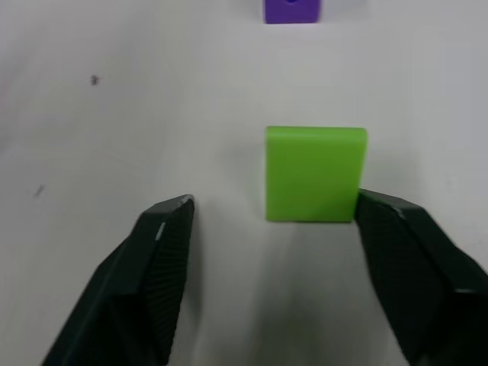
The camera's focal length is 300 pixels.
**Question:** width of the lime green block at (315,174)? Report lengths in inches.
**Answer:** About 1.2 in.

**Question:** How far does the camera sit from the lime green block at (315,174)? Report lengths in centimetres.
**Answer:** About 9.1 cm from the camera.

